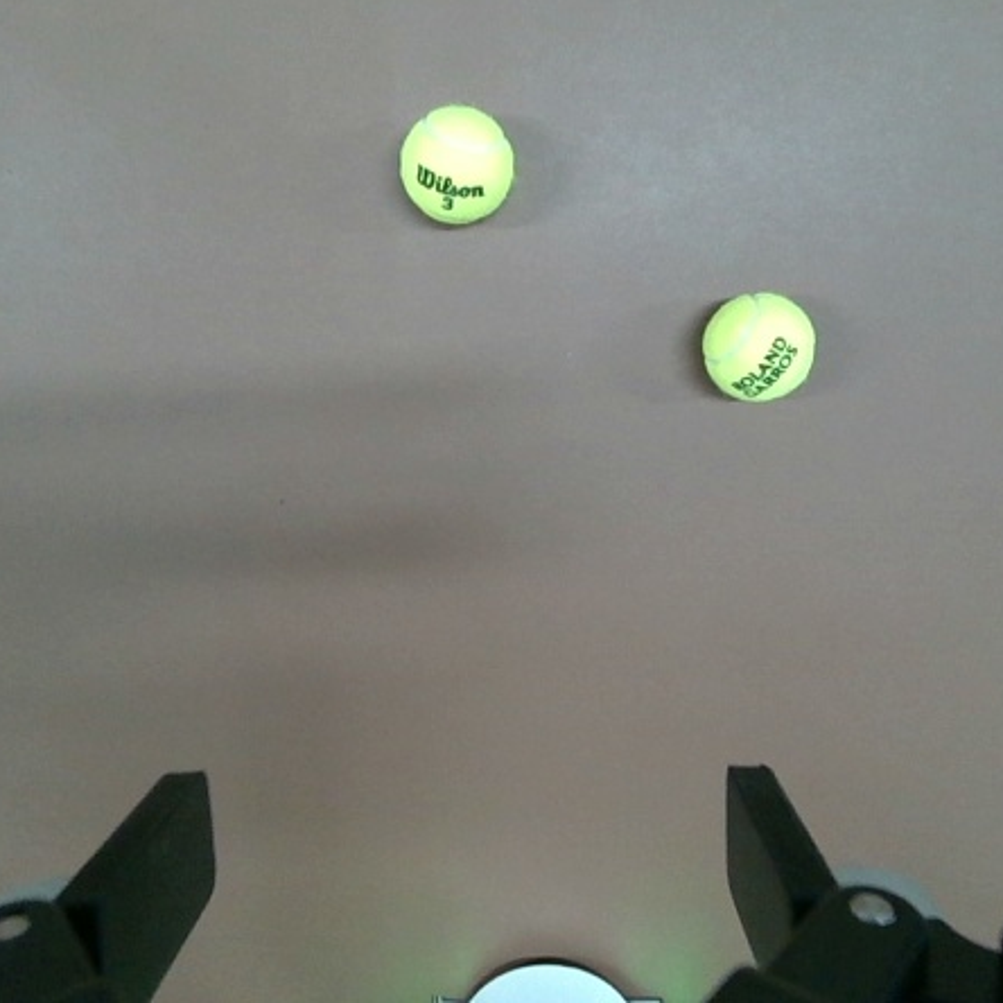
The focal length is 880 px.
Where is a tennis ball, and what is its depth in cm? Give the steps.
Location: (455, 150)
Endpoints: (456, 107), (456, 222)
Apparent span = 222 - 107 = 115 px
True span ≈ 6.5 cm
Depth = focal length × true span / apparent span = 880 × 6.5 / 115 = 49.7 cm
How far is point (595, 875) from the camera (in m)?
0.683
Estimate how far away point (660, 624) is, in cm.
63.2
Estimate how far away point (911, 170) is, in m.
0.555
